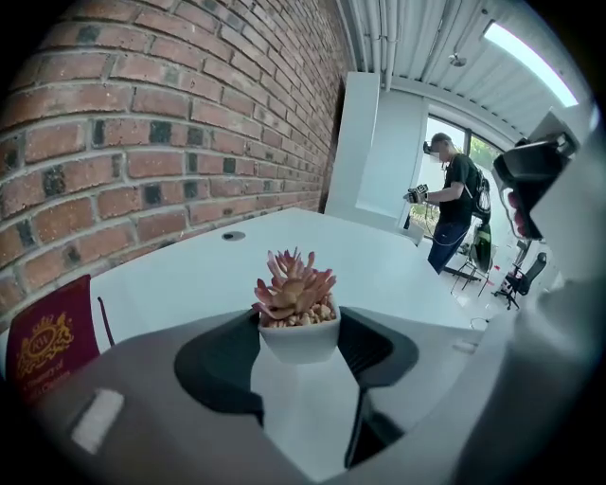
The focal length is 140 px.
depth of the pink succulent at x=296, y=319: 0.078 m.
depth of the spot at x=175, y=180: 0.221 m.
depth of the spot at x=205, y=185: 0.290 m.
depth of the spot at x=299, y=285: 0.083 m.
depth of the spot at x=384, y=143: 1.774 m.
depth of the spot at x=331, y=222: 0.601 m.
